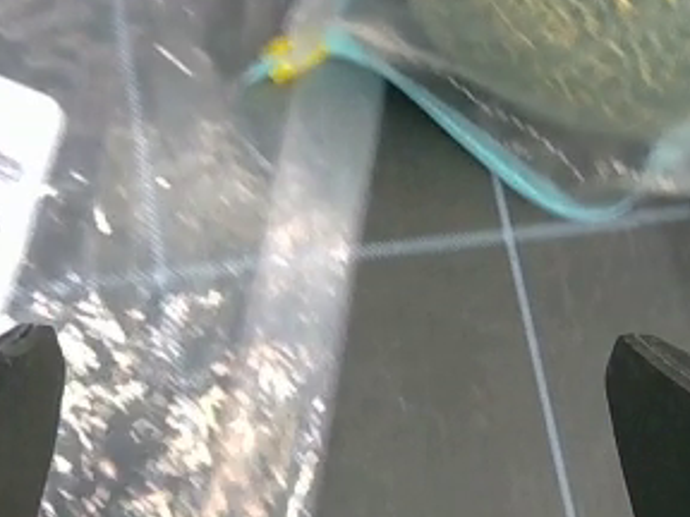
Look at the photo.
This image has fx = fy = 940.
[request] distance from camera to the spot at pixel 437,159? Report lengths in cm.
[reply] around 26.1cm
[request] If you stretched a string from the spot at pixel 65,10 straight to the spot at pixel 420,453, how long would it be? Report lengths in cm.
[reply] around 13.7cm
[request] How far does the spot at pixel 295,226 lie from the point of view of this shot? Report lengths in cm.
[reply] around 23.4cm
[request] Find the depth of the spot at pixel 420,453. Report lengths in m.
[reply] around 0.238m
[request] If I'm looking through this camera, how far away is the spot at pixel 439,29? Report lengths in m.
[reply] around 0.219m
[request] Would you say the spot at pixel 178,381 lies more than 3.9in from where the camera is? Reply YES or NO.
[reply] YES
